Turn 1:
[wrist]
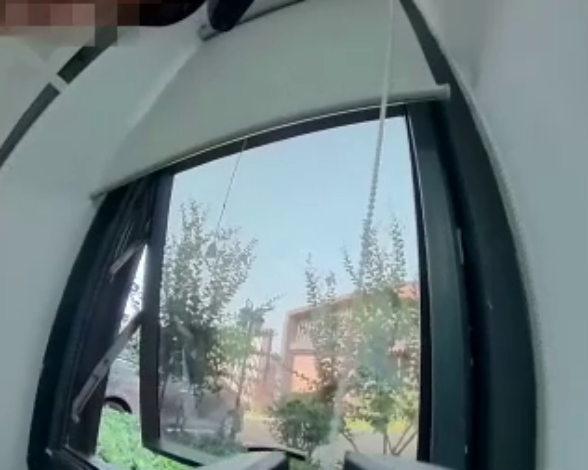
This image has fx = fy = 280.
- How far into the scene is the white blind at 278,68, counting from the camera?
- 601 mm
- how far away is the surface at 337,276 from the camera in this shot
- 518 mm
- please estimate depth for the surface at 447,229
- 301 mm
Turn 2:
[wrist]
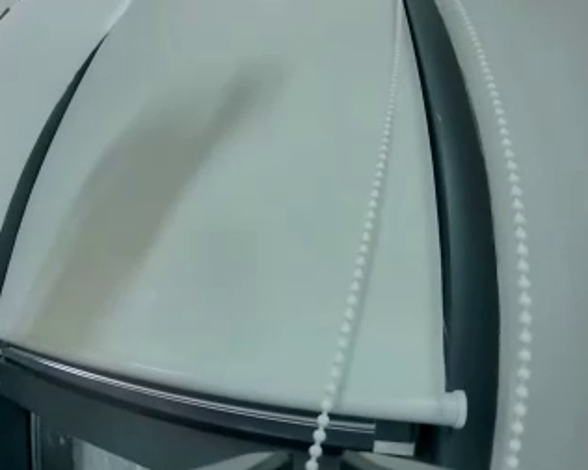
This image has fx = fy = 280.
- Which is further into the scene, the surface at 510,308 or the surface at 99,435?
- the surface at 99,435
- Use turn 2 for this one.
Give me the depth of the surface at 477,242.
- 185 mm
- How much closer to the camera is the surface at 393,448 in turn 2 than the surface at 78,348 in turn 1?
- 320 mm
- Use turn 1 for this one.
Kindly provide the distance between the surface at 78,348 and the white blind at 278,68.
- 723 mm
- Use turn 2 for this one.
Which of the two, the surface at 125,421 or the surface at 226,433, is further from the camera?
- the surface at 125,421
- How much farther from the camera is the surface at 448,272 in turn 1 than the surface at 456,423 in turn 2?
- 136 mm
